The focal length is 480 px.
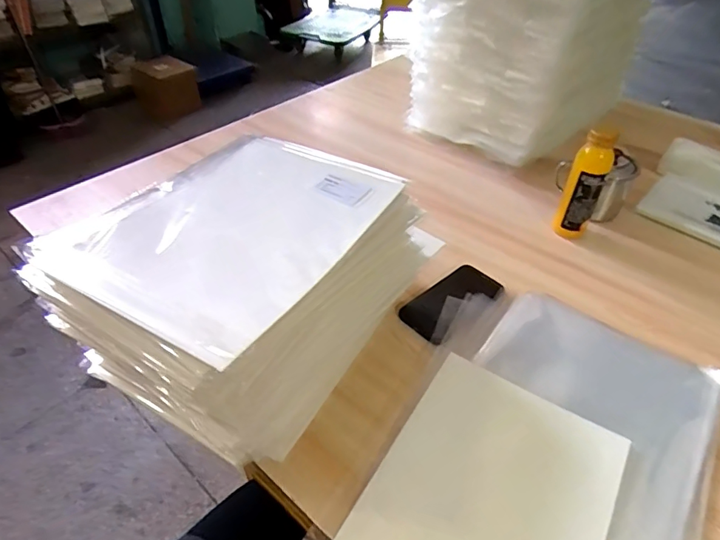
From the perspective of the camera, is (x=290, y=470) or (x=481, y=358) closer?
(x=290, y=470)

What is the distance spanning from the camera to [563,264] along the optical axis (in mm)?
693

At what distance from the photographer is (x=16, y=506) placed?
1.184m

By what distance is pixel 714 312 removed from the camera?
0.634 metres

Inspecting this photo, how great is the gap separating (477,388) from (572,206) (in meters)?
0.353

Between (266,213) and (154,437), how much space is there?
0.999m

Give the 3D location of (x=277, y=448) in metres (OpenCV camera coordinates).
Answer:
(-0.084, 0.182, 0.491)

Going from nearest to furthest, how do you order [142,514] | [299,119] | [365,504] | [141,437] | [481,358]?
[365,504] < [481,358] < [299,119] < [142,514] < [141,437]

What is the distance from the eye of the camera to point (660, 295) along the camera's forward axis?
0.658 meters

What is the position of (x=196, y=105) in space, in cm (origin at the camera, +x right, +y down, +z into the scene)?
(-85.9, -86.3, 252.5)

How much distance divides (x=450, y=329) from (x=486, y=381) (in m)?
0.087

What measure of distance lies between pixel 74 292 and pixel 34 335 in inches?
55.73

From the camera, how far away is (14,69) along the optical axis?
175.4 cm

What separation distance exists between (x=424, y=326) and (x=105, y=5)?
1.921m

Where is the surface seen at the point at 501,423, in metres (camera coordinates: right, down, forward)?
(0.151, 0.164, 0.514)

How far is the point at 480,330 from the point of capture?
24.25 inches

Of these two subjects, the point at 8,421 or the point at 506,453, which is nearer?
the point at 506,453

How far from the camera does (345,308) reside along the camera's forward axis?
19.66 inches

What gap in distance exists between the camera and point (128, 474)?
1.248 meters

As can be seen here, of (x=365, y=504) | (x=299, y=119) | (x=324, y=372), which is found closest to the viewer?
(x=365, y=504)

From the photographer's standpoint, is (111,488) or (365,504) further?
(111,488)

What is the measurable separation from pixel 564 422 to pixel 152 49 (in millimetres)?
2333

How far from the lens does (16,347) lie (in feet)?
4.926
